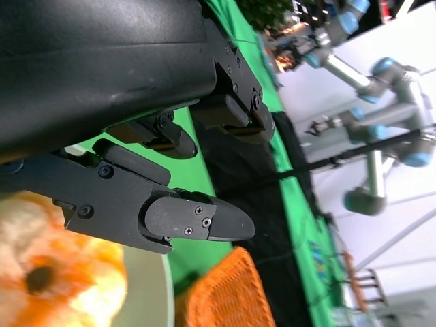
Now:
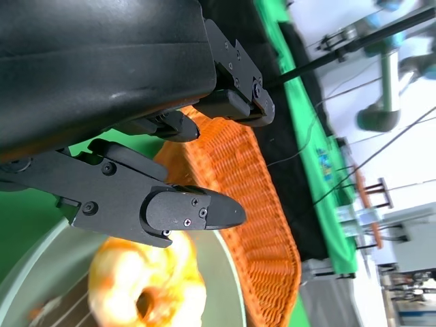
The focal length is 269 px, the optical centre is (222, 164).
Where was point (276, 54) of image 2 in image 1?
[271, 150]
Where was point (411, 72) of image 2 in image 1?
[393, 158]
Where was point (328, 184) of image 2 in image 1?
[322, 282]
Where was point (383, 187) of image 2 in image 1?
[375, 281]
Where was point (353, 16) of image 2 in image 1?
[337, 102]
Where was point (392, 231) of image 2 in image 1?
[385, 322]
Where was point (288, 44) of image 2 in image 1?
[281, 135]
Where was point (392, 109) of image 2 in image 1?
[378, 194]
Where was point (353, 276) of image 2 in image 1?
out of view
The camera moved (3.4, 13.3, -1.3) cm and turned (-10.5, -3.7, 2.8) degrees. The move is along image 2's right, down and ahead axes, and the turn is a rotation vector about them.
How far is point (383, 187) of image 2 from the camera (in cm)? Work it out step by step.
Same point in image 1: (375, 281)
Lens distortion: small
Corrected for the turn = (375, 281) rotated by (10.5, 3.7, -2.8) degrees = (393, 222)
Parallax in y = 222 - 187 = 35 px
Pixels from centre = 222 - 164 = 58 px
Depth = (focal length * move down - pixels from centre * move ahead) / parallax = (269 * 13.3 - 58 * (-1.3)) / 35 = (3577.7 - (-75.4)) / 35 = 3653.1 / 35 = 104.4 cm
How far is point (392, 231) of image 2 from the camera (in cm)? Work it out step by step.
Same point in image 1: (385, 322)
Lens distortion: small
Corrected for the turn = (385, 322) rotated by (10.5, 3.7, -2.8) degrees = (401, 259)
Parallax in y = 259 - 231 = 28 px
Pixels from centre = 259 - 164 = 95 px
Depth = (focal length * move down - pixels from centre * move ahead) / parallax = (269 * 13.3 - 95 * (-1.3)) / 28 = (3577.7 - (-123.5)) / 28 = 3701.2 / 28 = 132.2 cm
